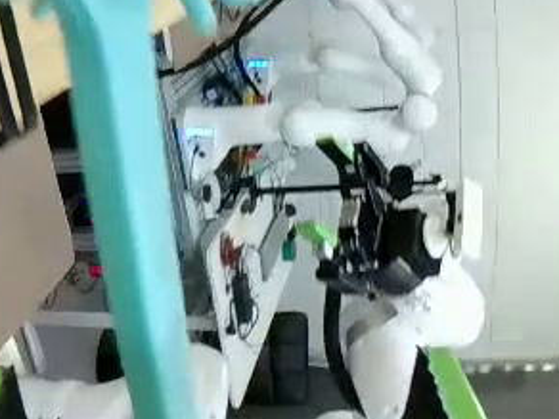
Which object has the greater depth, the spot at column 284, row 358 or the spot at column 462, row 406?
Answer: spot at column 284, row 358
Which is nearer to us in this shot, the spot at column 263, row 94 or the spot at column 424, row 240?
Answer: spot at column 424, row 240
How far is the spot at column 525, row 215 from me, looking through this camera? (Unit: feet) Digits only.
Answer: 12.0
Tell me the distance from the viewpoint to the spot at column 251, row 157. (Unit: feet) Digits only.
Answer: 8.3
